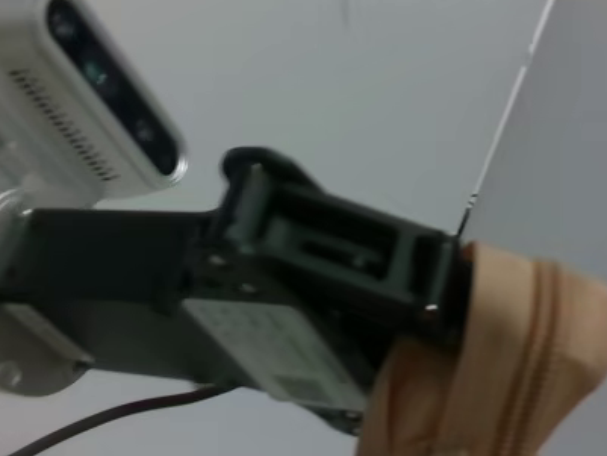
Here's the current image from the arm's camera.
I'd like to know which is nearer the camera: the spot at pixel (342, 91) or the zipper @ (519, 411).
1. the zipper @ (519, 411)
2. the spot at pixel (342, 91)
1.

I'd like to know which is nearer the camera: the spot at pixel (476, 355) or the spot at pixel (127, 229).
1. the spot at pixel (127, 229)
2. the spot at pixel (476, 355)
2.

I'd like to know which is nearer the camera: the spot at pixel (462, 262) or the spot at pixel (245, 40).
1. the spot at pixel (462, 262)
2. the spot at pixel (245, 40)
1.

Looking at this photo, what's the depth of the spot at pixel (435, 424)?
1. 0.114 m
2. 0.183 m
2.

